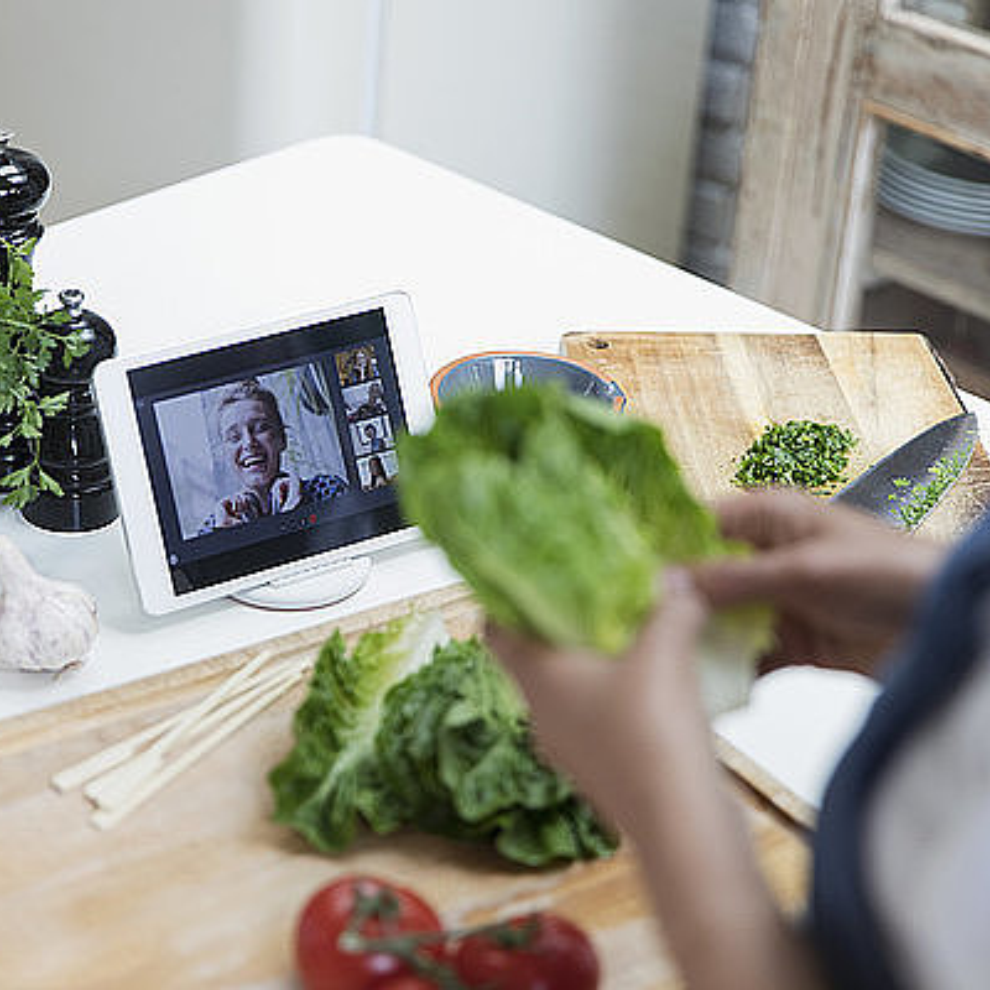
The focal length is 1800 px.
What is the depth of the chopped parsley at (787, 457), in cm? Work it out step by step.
Edges: (737, 458), (848, 467)
Physical size ~ 9.2 cm
Size in pixels = sqrt((848 - 737)**2 + (467 - 458)**2) = 111 px
Depth = focal length * physical size / size in pixels = 1800 * 9.2 / 111 = 149.2 cm
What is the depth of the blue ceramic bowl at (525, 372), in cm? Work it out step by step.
Edges: (429, 384), (619, 387)
Physical size ~ 17.2 cm
Size in pixels = sqrt((619 - 429)**2 + (387 - 384)**2) = 190 px
Depth = focal length * physical size / size in pixels = 1800 * 17.2 / 190 = 162.9 cm
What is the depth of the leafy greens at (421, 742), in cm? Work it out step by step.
Edges: (275, 820), (600, 822)
Physical size ~ 20.2 cm
Size in pixels = sqrt((600 - 275)**2 + (822 - 820)**2) = 325 px
Depth = focal length * physical size / size in pixels = 1800 * 20.2 / 325 = 111.9 cm
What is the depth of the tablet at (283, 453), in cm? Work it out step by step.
Edges: (114, 492), (430, 413)
Physical size ~ 23.8 cm
Size in pixels = sqrt((430 - 114)**2 + (492 - 413)**2) = 326 px
Depth = focal length * physical size / size in pixels = 1800 * 23.8 / 326 = 131.4 cm
